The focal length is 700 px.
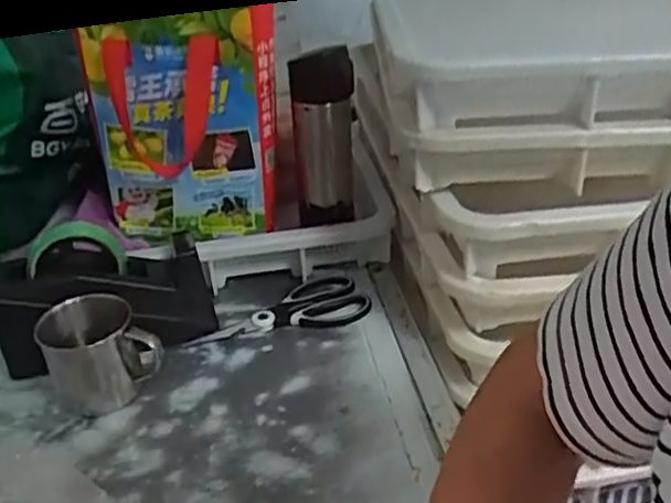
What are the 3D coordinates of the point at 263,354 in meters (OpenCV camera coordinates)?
(-0.072, 0.103, 0.697)

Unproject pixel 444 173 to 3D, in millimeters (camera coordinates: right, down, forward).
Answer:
(94, -68, 610)

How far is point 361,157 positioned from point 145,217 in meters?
0.254

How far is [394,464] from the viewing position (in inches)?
22.09

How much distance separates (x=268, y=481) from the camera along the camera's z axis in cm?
55.0

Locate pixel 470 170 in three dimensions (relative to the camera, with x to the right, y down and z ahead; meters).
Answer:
(0.118, -0.071, 0.612)

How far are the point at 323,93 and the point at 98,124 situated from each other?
23.0 centimetres

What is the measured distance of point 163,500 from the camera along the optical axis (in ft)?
1.776

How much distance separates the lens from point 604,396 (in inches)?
13.40

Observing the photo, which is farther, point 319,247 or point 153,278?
point 319,247

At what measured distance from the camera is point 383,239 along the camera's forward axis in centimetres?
79.8

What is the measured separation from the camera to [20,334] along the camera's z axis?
25.66 inches

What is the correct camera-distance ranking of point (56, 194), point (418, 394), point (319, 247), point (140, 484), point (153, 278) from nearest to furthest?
point (140, 484), point (418, 394), point (153, 278), point (319, 247), point (56, 194)

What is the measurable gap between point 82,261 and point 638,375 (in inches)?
20.49

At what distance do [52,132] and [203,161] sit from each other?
17.7 cm

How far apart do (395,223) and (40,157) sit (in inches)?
16.06

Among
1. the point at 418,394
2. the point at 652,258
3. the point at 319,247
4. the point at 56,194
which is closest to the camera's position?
the point at 652,258

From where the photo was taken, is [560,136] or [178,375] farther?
[178,375]

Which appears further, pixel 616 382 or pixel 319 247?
pixel 319 247

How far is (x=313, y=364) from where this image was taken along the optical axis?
0.676 metres

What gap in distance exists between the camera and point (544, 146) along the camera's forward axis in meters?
0.586

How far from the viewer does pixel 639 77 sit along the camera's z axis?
0.562 m

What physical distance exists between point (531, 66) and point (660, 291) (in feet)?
1.110
